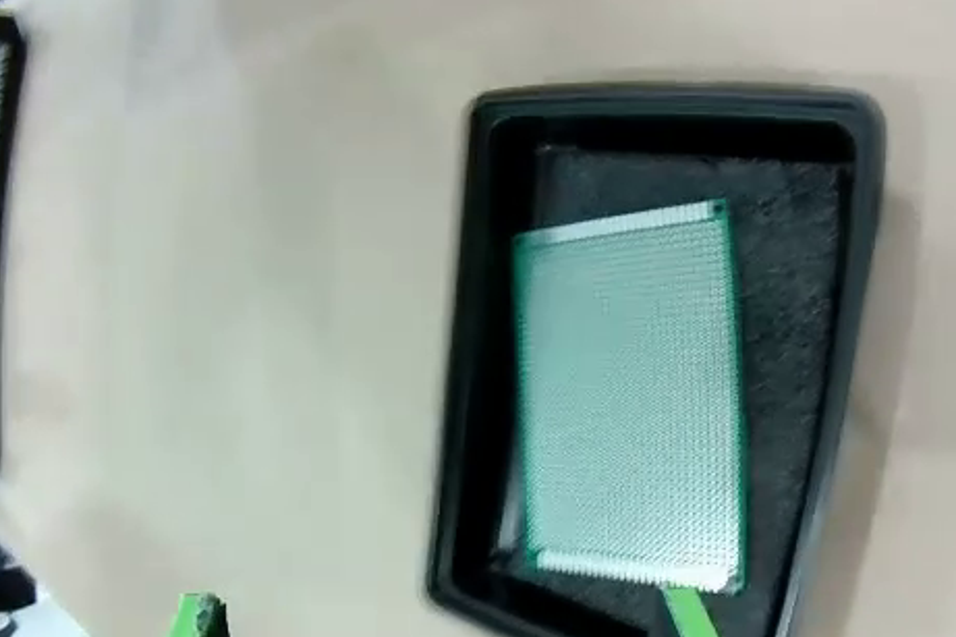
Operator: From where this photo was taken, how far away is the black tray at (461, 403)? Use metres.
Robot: 0.260 metres
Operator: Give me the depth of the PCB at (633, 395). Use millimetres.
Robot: 238 millimetres
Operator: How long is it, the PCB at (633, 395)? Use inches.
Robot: 4.8 inches
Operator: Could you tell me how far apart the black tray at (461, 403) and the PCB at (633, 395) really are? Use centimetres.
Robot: 6.0 centimetres
